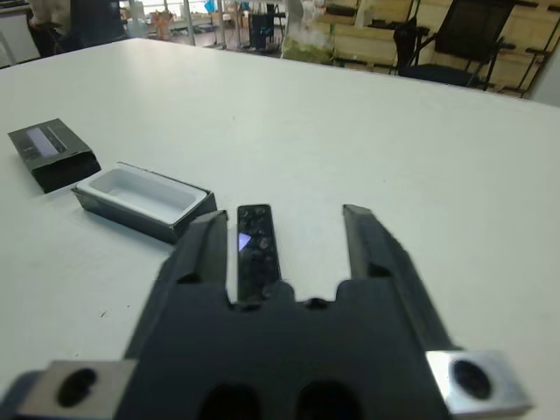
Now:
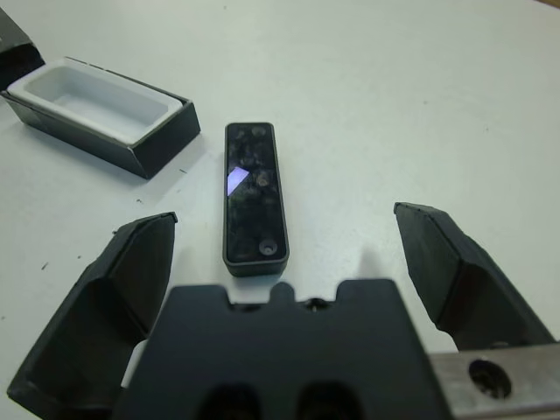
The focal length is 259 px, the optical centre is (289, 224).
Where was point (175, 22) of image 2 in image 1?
[196, 132]
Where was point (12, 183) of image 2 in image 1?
[76, 253]
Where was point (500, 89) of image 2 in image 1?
[444, 168]
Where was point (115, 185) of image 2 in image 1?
[154, 253]
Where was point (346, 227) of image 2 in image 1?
[326, 277]
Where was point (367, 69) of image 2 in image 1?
[339, 160]
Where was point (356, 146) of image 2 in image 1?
[333, 217]
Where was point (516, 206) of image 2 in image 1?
[458, 256]
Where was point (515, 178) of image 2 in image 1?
[457, 235]
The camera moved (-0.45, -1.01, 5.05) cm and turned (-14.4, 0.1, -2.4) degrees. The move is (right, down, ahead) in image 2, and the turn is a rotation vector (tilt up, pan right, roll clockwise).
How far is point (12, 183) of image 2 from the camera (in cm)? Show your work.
Same point in image 1: (76, 253)
Lens distortion: too large to triangulate
Depth by eye ≈ 14.1 cm
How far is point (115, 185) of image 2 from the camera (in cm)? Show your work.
Same point in image 1: (154, 253)
Lens distortion: small
Corrected for the turn = (154, 253) rotated by (14.4, -0.1, 2.4) degrees = (153, 182)
Shift in x = 153 − 115 = 38 px
Pixels from centre = 153 − 289 = -136 px
Depth = (focal length × move right − pixels from centre × move ahead) / shift = (259 × (-0.45) − (-136) × 5.05) / 38 = (-116.55 − (-686.8)) / 38 = 570.25 / 38 = 15.0 cm
